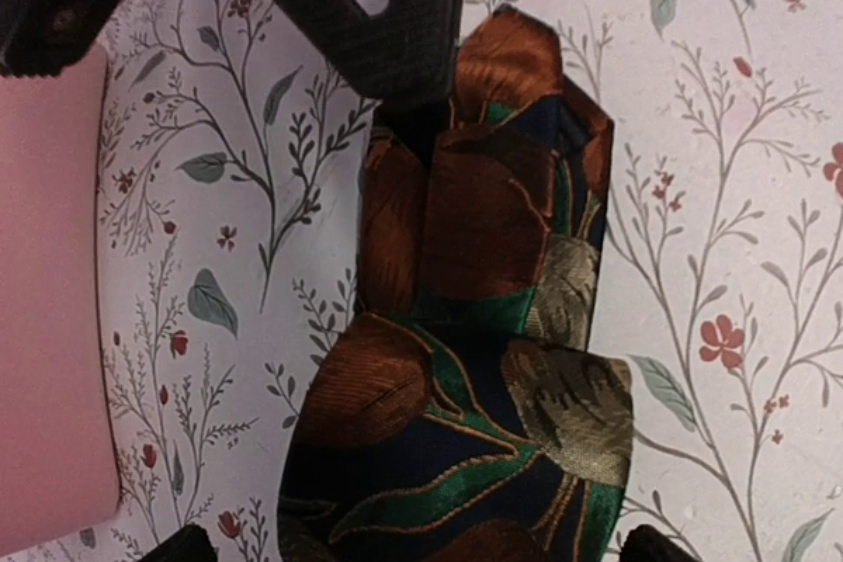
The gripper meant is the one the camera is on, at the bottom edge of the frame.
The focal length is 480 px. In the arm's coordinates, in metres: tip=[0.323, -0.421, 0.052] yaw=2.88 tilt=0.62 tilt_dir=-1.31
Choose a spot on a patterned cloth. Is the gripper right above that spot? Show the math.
Patterned cloth: at (455, 476)
Spot straight below the gripper: (417, 558)
Gap right in the image ~ 0.012 m
Gap up in the image ~ 0.023 m
Image right, in the arm's axes = (cos(yaw), sin(yaw)) = (cos(2.88), sin(2.88)) = (-0.966, 0.259)
Image up, in the arm's axes = (-sin(yaw), cos(yaw)) = (-0.259, -0.966)
Move = gap right * image right + gap up * image up = 0.012 * (-0.966, 0.259) + 0.023 * (-0.259, -0.966) = (-0.018, -0.019) m
Target = tip + move = (0.323, -0.421) + (-0.018, -0.019) = (0.305, -0.440) m
Distance to move = sqrt((-0.018)**2 + (-0.019)**2) = 0.026 m
Lined up (within 0.02 m)? 0.026 >= 0.02, so no
